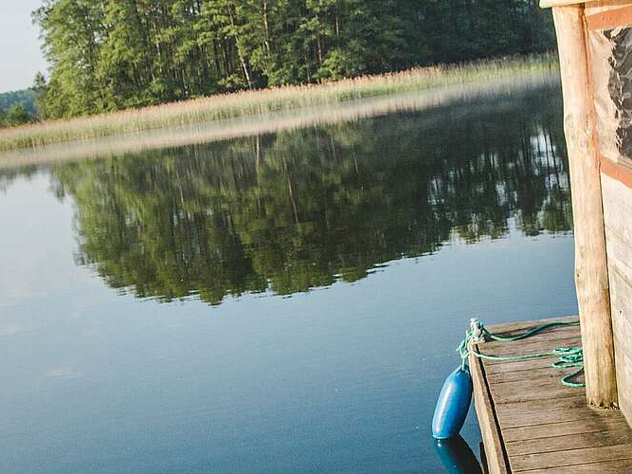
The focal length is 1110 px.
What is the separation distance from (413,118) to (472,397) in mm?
17626

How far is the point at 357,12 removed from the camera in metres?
43.4

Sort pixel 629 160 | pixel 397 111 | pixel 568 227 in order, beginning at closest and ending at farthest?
pixel 629 160 → pixel 568 227 → pixel 397 111

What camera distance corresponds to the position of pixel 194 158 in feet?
63.2

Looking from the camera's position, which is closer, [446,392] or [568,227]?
[446,392]

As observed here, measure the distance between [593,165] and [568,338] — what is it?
1281 millimetres

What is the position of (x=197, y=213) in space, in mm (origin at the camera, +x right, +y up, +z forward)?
(-1308, 256, 12140)

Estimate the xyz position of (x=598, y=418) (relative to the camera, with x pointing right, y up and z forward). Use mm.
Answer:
(896, -578, 3580)

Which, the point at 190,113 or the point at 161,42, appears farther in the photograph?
the point at 161,42

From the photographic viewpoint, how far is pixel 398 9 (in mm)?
46056

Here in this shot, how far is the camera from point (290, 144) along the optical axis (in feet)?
63.1

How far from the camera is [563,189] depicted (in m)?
10.2

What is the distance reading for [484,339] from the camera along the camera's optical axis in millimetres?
4595

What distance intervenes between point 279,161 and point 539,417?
42.6ft

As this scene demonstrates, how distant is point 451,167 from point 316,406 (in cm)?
830

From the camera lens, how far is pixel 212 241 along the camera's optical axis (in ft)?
33.2

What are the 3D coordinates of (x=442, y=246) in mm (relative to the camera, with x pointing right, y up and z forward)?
(947, -75, 8358)

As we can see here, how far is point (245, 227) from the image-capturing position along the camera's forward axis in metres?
10.6

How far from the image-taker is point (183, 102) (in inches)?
1302

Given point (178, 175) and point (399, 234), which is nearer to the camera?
point (399, 234)

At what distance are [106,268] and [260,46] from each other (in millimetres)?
36816

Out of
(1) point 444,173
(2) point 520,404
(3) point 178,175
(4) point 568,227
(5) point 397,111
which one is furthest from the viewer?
(5) point 397,111

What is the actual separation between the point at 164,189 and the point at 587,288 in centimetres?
1204
